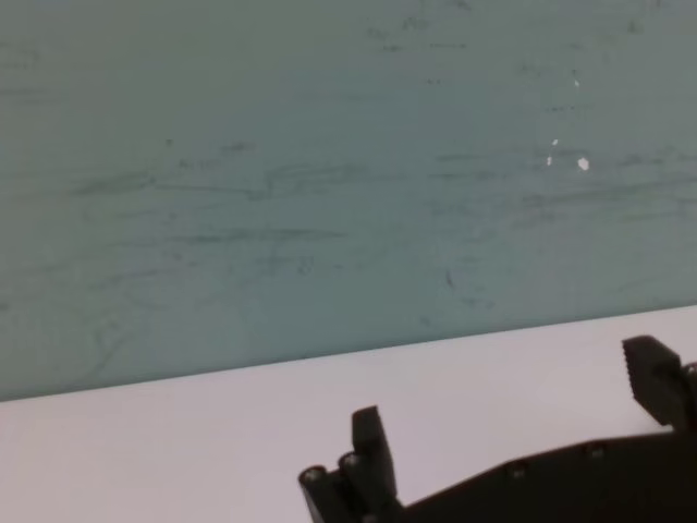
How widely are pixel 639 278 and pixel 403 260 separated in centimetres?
19.1

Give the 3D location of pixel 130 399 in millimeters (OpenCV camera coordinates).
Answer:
(-158, 87, 459)

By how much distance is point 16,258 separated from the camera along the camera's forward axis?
45.1cm

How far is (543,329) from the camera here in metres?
0.510

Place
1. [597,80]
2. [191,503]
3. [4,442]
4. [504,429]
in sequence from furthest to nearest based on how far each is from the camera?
[597,80]
[4,442]
[504,429]
[191,503]

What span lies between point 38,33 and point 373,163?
229mm

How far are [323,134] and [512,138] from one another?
0.449ft

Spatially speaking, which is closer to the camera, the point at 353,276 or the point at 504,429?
the point at 504,429

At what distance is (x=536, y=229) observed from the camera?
49.7 centimetres

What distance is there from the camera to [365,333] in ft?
1.646

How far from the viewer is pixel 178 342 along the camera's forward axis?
1.584 feet

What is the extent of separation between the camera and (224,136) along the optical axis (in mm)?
447

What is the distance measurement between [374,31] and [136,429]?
303mm

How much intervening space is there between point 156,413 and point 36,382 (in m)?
0.108

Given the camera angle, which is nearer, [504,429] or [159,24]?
[504,429]

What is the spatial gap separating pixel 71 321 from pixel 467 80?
327 mm

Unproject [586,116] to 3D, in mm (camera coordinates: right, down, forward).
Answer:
(167, -114, 478)

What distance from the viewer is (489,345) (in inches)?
19.28

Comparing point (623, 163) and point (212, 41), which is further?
point (623, 163)

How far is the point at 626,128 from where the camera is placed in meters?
0.485

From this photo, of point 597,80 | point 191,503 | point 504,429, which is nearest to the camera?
point 191,503

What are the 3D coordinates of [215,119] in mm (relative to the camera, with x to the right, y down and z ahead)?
(-95, -104, 443)

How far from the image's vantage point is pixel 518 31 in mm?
455
